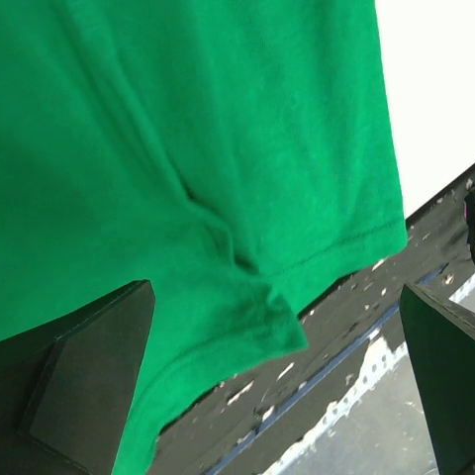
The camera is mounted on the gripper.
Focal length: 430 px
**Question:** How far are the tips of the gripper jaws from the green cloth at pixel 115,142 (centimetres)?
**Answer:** 7.6 cm

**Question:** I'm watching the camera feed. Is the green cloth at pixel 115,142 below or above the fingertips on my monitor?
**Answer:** above

